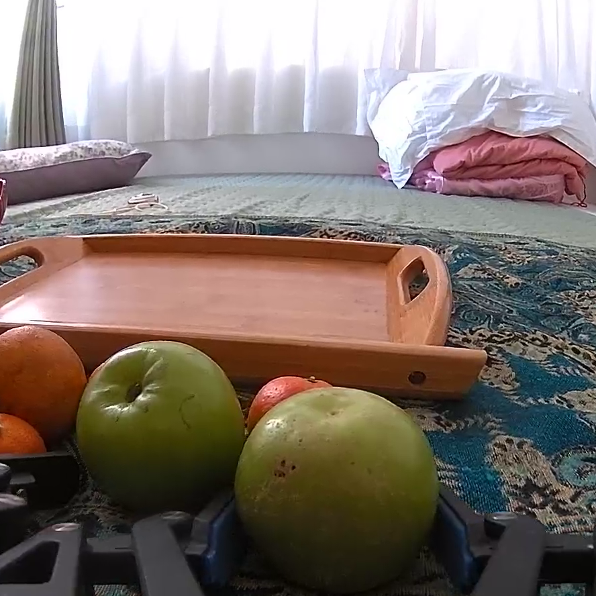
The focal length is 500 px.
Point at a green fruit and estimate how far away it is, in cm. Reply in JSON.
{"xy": [337, 483], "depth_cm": 11.4}
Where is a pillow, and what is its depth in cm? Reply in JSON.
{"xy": [430, 111], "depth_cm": 128.5}
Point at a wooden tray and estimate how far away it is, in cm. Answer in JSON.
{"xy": [270, 307], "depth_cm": 31.9}
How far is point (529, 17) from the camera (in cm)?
138.3
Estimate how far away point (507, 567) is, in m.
0.075
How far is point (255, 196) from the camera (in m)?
1.017
